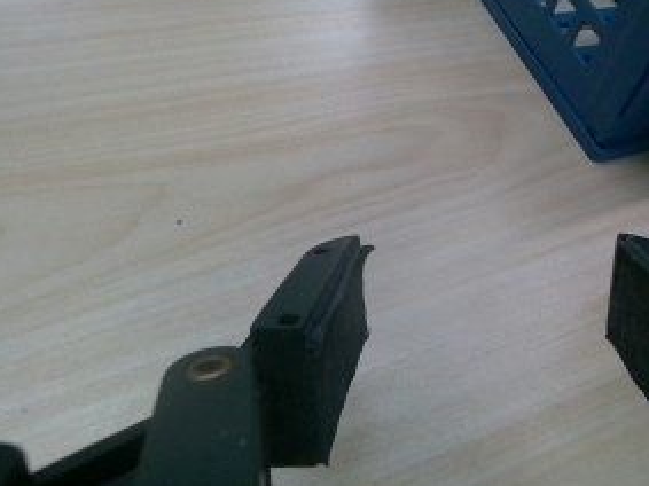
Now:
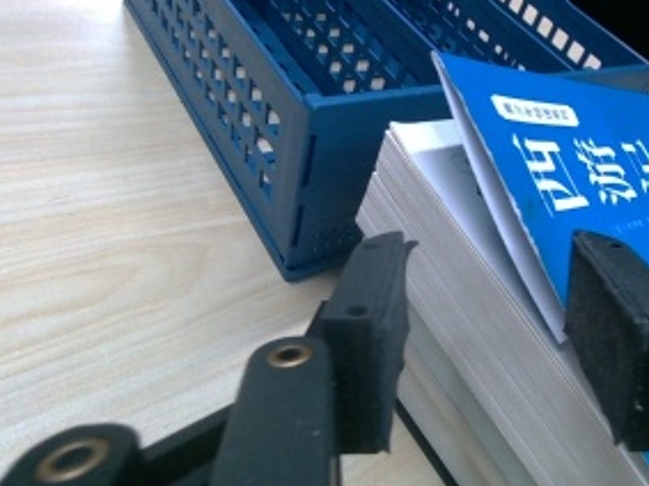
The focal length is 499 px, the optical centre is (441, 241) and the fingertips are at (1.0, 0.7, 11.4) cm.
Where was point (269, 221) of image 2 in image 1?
[575, 89]
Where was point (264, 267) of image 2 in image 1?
[569, 142]
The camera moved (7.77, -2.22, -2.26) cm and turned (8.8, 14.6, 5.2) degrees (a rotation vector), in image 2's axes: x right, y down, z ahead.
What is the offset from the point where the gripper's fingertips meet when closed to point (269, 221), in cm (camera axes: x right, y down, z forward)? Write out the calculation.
Match in image 1: (575, 89)
Lens distortion: small
Without the rotation = (575, 89) rotated by (-8.8, -14.6, -5.2) degrees = (433, 168)
Parallax in x = 433 - 269 = 164 px
Pixels from centre = 433 - 441 = -8 px
Depth = (focal length * move right - pixels from centre * move ahead) / parallax = (499 * 7.77 - (-8) * (-2.26)) / 164 = (3877.23 - 18.08) / 164 = 3859.15 / 164 = 23.5 cm
Right of the camera = (x - centre x) * depth / focal length = (269 - 441) * 23.5 / 499 = -8.1 cm
Down from the camera = (y - centre y) * depth / focal length = (221 - 241) * 23.5 / 499 = -0.9 cm
From the fingertips = (right, down, depth) - fingertips = (-8.1, -0.9, 23.5) - (1.0, 0.7, 11.4) = (-9.1, -1.6, 12.1) cm
Between the fingers? no
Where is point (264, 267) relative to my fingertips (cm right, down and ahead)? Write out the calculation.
Match in image 1: (569, 142)
Lens distortion: small
Without the rotation = (569, 142) rotated by (-8.8, -14.6, -5.2) degrees = (432, 217)
Parallax in x = 432 - 264 = 168 px
Pixels from centre = 432 - 441 = -9 px
Depth = (focal length * move right - pixels from centre * move ahead) / parallax = (499 * 7.77 - (-9) * (-2.26)) / 168 = (3877.23 - 20.34) / 168 = 3856.89 / 168 = 23.0 cm
Right of the camera = (x - centre x) * depth / focal length = (264 - 441) * 23.0 / 499 = -8.2 cm
Down from the camera = (y - centre y) * depth / focal length = (267 - 241) * 23.0 / 499 = 1.2 cm
From the fingertips = (right, down, depth) - fingertips = (-8.2, 1.2, 23.0) - (1.0, 0.7, 11.4) = (-9.2, 0.5, 11.6) cm
Between the fingers? no
